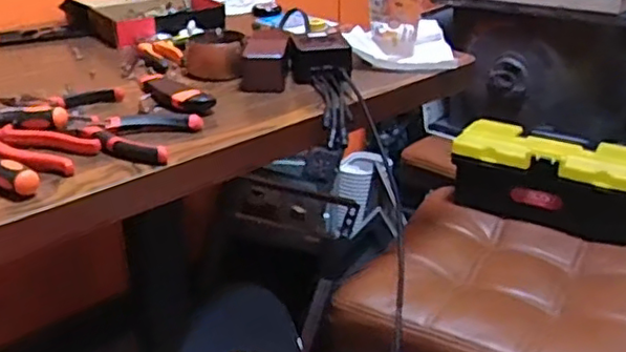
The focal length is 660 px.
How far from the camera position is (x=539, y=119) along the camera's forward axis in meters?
1.250

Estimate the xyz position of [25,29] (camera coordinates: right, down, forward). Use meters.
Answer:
(-0.484, -0.245, 1.088)

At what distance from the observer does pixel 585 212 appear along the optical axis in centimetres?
102.1

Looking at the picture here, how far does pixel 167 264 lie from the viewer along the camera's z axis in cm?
109.2

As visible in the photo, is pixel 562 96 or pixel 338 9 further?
pixel 338 9

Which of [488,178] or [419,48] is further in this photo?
[488,178]

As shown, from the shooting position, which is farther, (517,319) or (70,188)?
(517,319)

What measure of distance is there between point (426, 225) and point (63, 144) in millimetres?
651

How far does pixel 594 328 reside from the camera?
2.920 ft

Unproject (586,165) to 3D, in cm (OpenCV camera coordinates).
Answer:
(40.7, -1.7, 101.0)

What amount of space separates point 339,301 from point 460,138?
36.1cm

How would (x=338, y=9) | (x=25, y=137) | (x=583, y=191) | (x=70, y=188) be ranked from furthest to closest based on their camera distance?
(x=338, y=9) → (x=583, y=191) → (x=25, y=137) → (x=70, y=188)

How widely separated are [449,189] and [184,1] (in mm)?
560

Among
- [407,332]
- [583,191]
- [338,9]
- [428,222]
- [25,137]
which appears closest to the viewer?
[25,137]

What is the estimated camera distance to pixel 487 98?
1.295m

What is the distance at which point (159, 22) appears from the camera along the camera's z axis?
1.024 metres

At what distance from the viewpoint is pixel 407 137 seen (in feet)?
5.693

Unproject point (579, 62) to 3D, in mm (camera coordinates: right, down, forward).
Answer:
(461, -197, 1166)

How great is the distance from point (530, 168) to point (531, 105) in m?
0.232

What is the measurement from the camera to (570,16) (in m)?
1.105

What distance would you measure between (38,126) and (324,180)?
2.573 ft

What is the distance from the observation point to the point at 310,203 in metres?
1.335

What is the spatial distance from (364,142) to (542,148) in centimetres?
88.3
